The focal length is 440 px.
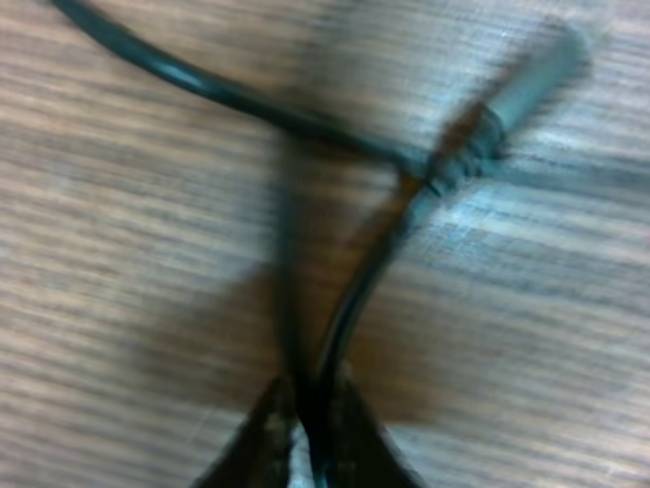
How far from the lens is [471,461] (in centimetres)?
9.6

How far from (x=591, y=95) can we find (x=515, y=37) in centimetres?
1.9

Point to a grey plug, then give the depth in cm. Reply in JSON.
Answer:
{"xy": [526, 88], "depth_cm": 8.6}

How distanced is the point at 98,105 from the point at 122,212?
2.3 centimetres

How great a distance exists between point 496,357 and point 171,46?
9.3 centimetres

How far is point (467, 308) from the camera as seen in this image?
0.092 m

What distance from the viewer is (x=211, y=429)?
0.321 feet

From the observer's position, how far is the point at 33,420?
100 mm

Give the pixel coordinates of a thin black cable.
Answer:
[356,293]

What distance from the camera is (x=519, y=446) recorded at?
3.75 inches

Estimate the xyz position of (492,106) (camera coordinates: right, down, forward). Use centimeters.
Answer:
(3.3, -2.7, 8.7)

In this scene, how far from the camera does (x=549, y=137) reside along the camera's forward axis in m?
0.087

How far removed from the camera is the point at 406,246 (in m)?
0.091

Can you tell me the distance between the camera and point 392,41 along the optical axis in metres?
0.087

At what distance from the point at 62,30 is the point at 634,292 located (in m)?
0.129

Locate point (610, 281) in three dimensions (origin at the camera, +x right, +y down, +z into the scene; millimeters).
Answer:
(58, 8, 90)
